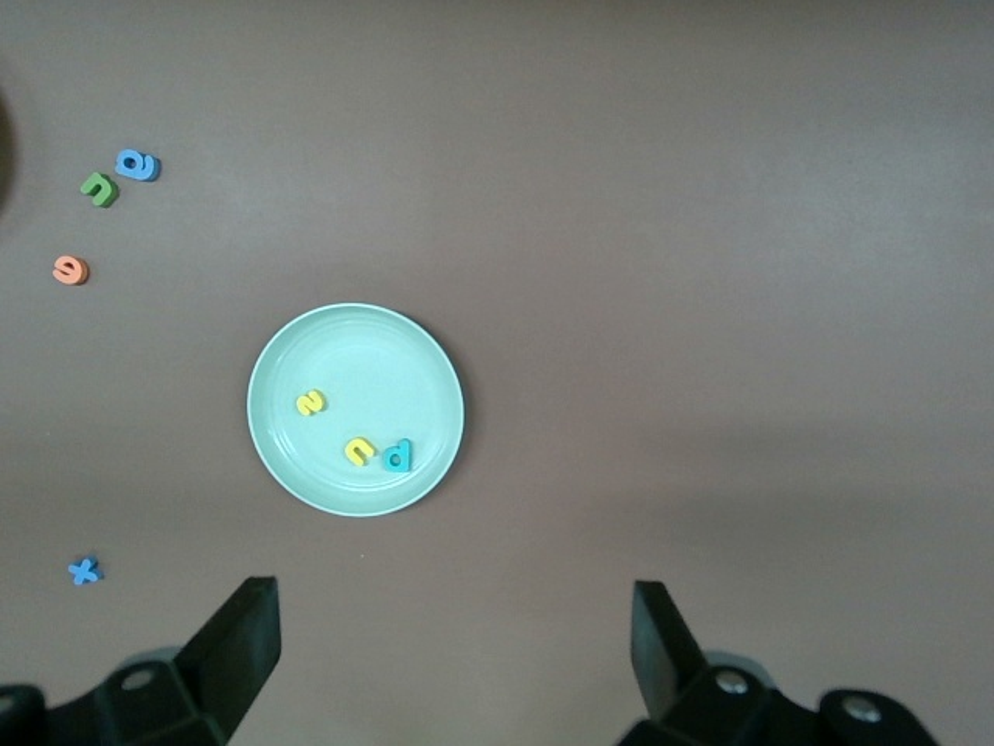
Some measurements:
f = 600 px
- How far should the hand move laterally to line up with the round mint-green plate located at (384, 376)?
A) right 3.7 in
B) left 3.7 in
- B) left 3.7 in
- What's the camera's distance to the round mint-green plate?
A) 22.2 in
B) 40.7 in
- A) 22.2 in
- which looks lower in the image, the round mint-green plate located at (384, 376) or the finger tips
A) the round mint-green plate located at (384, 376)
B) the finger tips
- B) the finger tips
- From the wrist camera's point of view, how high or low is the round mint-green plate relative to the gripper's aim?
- Up 0.5 in
